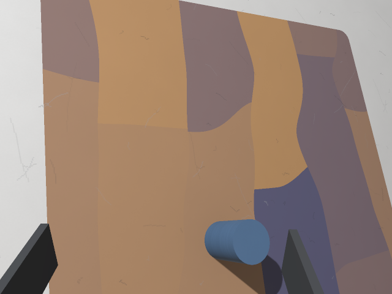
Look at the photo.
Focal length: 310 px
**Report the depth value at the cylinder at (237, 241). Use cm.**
Looks like 17.1cm.

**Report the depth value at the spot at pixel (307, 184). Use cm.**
Looks like 24.9cm.

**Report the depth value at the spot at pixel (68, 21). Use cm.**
Looks like 20.0cm.

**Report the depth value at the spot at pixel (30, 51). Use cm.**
Looks like 18.6cm.

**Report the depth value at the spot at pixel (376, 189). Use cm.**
Looks like 28.1cm.

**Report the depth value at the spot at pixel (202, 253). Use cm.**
Looks like 19.9cm.

